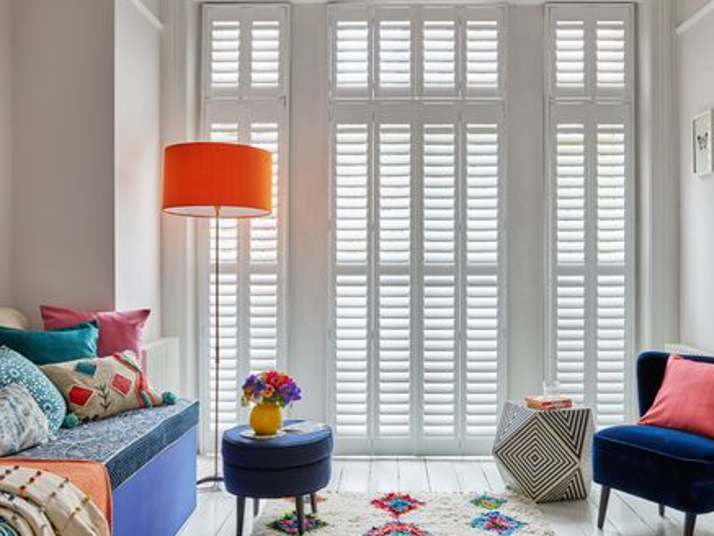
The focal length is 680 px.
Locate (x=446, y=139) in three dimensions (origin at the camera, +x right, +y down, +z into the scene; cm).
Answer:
(54, -77, 402)

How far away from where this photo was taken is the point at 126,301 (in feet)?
11.9

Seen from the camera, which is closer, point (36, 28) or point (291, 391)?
point (291, 391)

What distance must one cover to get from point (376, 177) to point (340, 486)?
1.76 metres

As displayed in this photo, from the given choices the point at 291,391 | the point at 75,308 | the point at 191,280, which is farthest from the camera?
the point at 191,280

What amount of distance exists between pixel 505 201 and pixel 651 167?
34.5 inches

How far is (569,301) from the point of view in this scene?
3.97 meters

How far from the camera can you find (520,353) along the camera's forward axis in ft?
13.2

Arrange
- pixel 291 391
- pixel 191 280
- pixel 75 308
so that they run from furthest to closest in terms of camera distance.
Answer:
pixel 191 280
pixel 75 308
pixel 291 391

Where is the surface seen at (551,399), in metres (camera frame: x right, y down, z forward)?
(0.97, 0.65, 3.32)

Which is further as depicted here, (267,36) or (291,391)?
(267,36)

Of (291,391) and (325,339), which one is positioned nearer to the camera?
(291,391)

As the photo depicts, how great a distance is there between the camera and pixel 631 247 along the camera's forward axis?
3.96 m

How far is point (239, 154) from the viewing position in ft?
11.0

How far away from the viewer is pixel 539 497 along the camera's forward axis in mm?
3258

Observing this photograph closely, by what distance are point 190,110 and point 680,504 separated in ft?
10.8

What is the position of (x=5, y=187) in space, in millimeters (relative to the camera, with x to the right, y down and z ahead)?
(-1738, -403, 3493)

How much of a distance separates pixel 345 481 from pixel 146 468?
4.34 ft

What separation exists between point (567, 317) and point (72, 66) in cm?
303

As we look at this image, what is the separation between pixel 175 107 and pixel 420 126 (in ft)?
4.74

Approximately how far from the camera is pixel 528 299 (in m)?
4.02

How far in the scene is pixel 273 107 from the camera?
4.08 m

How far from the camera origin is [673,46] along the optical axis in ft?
12.6
